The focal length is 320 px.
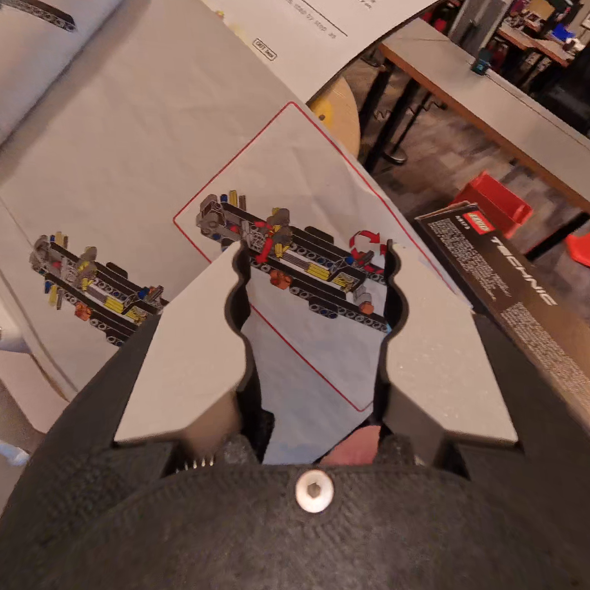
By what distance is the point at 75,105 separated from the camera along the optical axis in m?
0.175

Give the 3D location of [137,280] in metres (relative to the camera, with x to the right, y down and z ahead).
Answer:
(-0.077, -0.008, 0.165)

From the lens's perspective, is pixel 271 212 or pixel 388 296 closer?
pixel 388 296

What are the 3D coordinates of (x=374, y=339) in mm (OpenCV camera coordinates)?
(39, 20, 147)

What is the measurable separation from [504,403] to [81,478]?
81mm

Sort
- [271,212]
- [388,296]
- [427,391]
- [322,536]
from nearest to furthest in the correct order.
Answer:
1. [322,536]
2. [427,391]
3. [388,296]
4. [271,212]

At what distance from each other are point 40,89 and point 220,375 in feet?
0.685

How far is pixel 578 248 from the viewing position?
2219mm

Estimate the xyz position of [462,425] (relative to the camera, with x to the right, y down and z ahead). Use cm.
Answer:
(3.4, 2.6, 6.2)

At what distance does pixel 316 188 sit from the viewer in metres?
0.142

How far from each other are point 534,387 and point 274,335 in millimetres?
107

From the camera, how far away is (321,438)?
16.2cm

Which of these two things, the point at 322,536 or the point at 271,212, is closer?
the point at 322,536

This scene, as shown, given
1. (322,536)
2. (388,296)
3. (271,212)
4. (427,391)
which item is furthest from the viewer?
(271,212)

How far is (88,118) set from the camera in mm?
173

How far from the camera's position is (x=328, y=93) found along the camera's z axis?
0.486ft

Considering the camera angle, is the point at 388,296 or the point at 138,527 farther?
the point at 388,296

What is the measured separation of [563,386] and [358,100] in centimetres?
296.8

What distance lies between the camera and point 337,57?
0.146 m

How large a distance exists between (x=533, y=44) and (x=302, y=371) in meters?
3.874

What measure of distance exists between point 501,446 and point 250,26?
0.202 m

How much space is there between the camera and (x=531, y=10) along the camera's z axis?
10.090ft

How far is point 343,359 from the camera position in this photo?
150 mm
